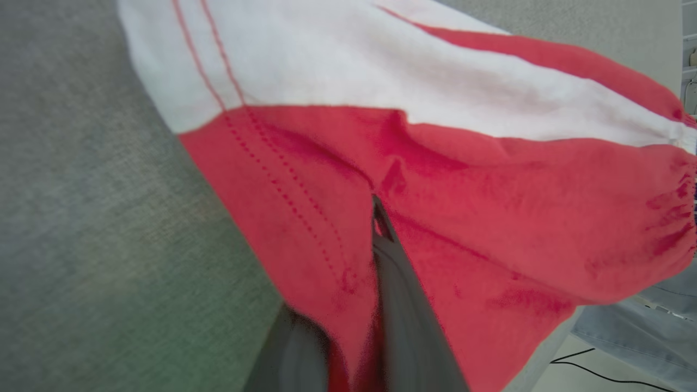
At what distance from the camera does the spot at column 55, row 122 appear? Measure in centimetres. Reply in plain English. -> The spot at column 55, row 122 is at a depth of 6.5 cm.
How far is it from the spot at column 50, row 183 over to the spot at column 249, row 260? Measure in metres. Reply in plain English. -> A straight line from the spot at column 50, row 183 to the spot at column 249, row 260 would be 0.057 m long.
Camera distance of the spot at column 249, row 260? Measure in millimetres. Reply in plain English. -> The camera sees the spot at column 249, row 260 at a depth of 91 mm.
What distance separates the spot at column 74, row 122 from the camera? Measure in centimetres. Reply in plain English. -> Seen from the camera, the spot at column 74, row 122 lies at a depth of 6.7 cm.
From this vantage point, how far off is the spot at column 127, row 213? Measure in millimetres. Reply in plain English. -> The range from the camera to the spot at column 127, row 213 is 74 mm.
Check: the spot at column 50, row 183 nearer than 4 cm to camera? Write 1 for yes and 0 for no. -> 0
